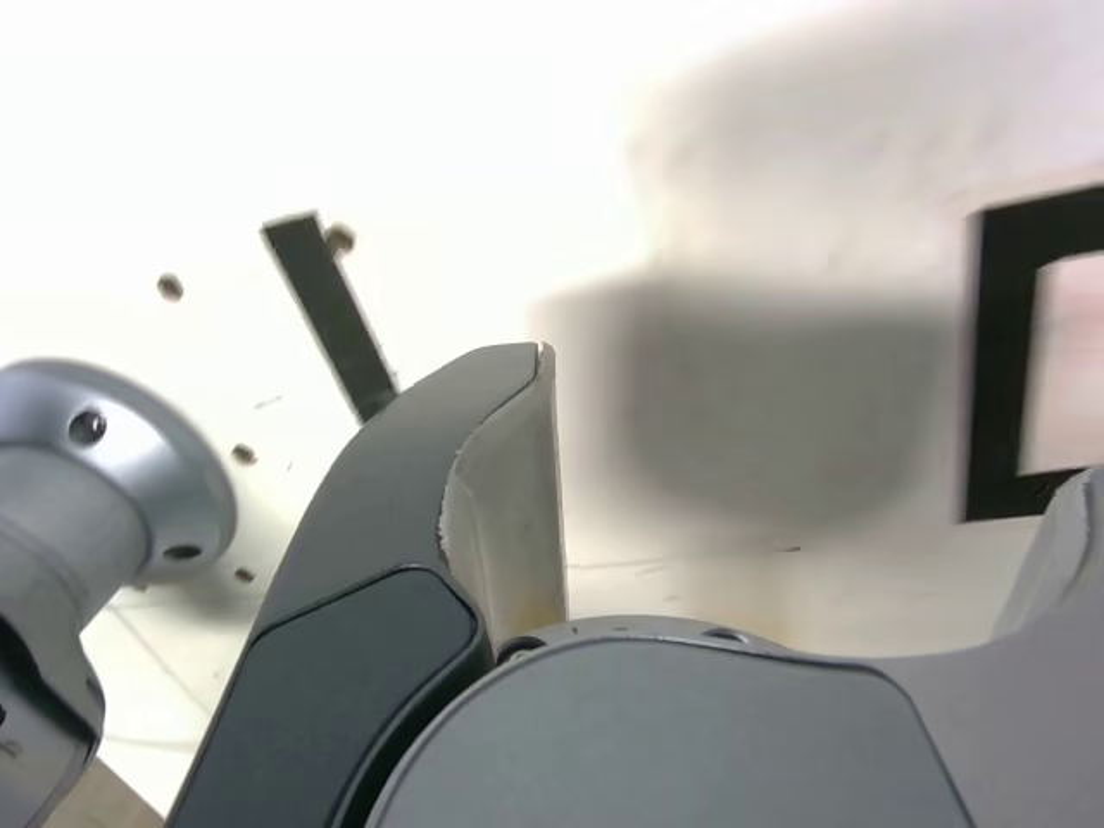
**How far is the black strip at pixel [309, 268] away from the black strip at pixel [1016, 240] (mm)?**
197

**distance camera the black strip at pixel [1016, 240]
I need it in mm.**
171

